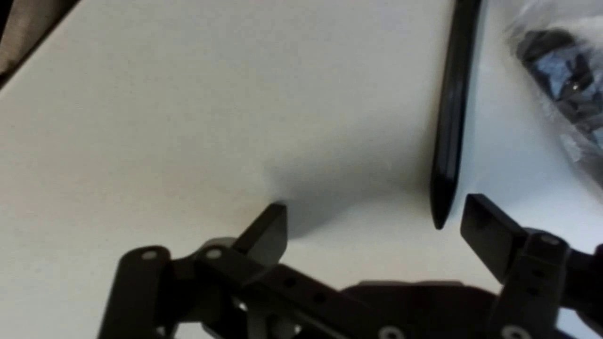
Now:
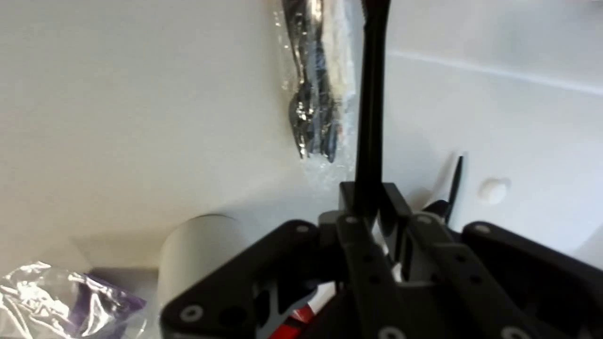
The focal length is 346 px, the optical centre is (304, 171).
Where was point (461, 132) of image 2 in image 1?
out of view
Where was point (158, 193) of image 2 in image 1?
[446, 268]
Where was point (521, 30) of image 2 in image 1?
out of view
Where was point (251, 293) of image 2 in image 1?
on the gripper
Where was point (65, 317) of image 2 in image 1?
out of view
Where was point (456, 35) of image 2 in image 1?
out of view
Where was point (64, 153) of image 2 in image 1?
[371, 215]
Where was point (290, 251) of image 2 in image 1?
on the gripper
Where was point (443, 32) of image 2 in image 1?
out of view
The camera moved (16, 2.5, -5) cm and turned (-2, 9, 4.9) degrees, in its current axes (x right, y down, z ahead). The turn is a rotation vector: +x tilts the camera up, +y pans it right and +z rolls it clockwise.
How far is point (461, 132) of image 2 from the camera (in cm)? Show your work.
Same point in image 1: out of view, so can't triangulate
Estimated depth ≈ 35.9 cm
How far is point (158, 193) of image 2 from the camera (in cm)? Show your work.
Same point in image 1: (446, 268)
Lens distortion: small
Without the rotation = (446, 268) rotated by (2, -9, -4.9) degrees = (392, 241)
Disparity in x = 392 − 158 = 234 px
Pixels from centre = 392 − 304 = 88 px
Depth = (focal length × move right − pixels from centre × move ahead) ÷ disparity = (346 × 16 − 88 × (-5)) ÷ 234 = (5536 − (-440)) ÷ 234 = 5976 ÷ 234 = 25.5 cm
